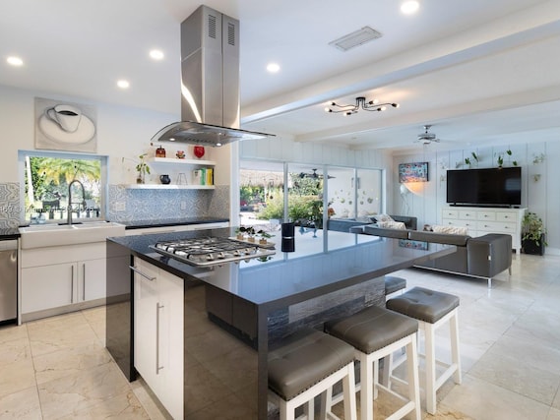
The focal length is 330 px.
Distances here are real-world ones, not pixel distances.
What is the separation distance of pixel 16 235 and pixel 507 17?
15.0 feet

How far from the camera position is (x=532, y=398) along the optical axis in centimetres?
211

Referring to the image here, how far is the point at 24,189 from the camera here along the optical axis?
393 centimetres

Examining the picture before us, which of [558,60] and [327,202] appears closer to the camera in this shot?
[558,60]

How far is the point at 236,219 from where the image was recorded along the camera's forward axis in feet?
16.5

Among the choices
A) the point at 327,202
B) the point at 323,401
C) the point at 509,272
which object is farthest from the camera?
the point at 327,202

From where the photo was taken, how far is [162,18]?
92.2 inches

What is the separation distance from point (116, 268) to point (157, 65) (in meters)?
1.97

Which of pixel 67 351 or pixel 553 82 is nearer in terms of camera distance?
pixel 67 351

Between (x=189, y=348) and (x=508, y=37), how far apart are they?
2.87 metres

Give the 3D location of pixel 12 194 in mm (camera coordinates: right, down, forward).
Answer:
(-3041, -179, 3758)

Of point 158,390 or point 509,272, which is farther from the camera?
point 509,272

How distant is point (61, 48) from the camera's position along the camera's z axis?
9.13 ft

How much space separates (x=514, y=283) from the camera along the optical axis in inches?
187

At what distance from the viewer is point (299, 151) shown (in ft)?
23.1

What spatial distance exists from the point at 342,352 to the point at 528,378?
6.01 feet

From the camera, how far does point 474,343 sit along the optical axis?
289 cm

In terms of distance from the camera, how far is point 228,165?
4940 mm

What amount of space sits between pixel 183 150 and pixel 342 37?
3.16 metres

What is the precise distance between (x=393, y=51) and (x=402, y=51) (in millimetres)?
75

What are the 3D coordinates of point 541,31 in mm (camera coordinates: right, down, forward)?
(1774, -1207, 2213)

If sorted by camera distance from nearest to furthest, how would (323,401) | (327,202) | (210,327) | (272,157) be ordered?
(210,327) → (323,401) → (272,157) → (327,202)

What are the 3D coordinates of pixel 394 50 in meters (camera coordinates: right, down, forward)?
(0.98, -1.37, 2.81)
